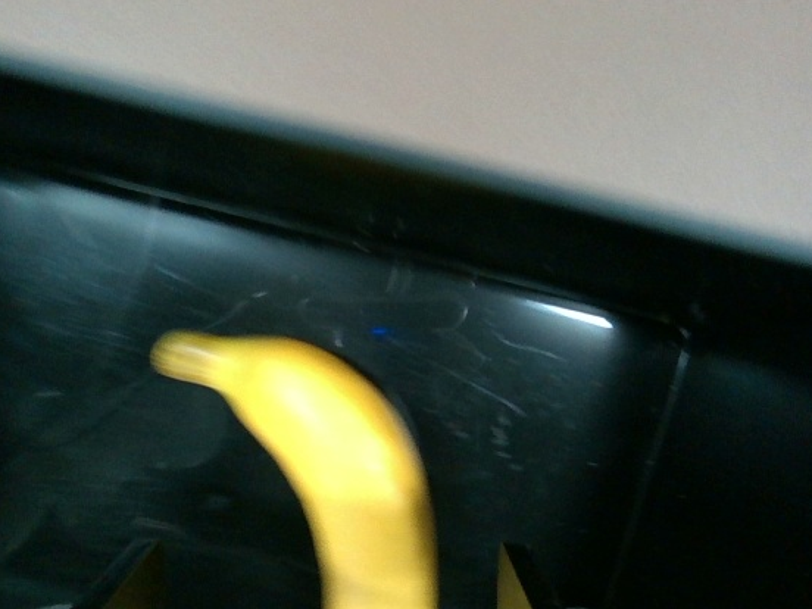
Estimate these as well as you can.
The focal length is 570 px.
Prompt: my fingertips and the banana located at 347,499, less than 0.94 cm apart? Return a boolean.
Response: false

